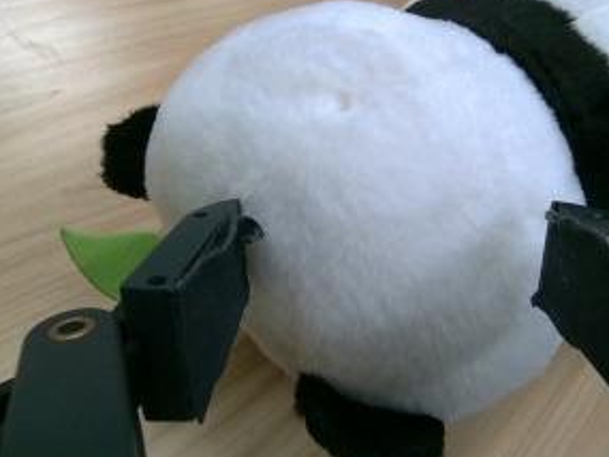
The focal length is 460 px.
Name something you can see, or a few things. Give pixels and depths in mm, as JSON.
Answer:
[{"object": "green felt leaf", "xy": [101, 257], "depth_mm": 187}]

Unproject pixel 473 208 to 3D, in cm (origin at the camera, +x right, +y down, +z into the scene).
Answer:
(4.4, -0.5, 11.6)

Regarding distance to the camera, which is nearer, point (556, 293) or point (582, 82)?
point (556, 293)

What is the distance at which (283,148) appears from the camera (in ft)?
0.397

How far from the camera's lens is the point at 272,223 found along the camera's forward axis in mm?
121

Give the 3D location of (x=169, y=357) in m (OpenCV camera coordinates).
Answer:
(-0.020, 0.020, 0.073)

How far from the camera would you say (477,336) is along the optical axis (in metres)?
0.120

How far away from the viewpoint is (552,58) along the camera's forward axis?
0.134m

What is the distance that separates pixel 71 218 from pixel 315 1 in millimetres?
234

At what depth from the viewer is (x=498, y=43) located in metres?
0.137

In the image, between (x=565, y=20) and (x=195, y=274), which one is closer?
(x=195, y=274)

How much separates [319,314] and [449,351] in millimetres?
36

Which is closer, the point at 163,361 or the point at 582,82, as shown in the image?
the point at 163,361

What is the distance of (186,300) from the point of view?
0.073 m

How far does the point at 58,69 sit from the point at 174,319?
22.0 cm

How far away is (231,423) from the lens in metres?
0.164

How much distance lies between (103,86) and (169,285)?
0.673 feet

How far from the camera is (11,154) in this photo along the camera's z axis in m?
0.208
